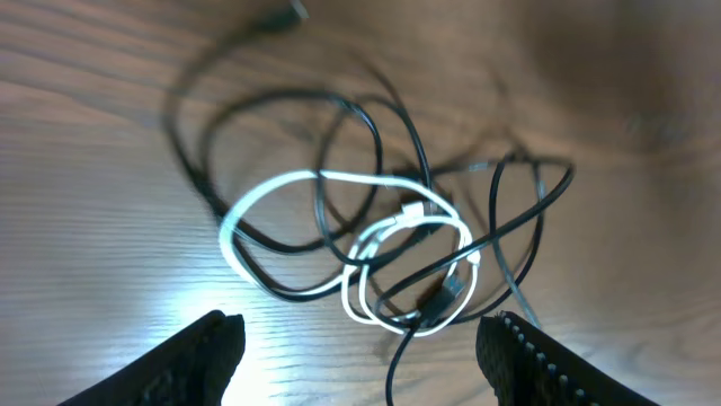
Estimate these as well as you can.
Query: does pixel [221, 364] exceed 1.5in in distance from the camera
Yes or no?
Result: yes
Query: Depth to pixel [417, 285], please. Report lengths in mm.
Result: approximately 285mm
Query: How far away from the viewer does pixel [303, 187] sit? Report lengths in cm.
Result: approximately 24.2cm
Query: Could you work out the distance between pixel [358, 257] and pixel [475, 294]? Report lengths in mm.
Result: approximately 113mm
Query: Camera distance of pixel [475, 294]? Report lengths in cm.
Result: approximately 30.7cm
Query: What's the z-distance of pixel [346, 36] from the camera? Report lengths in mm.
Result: approximately 237mm
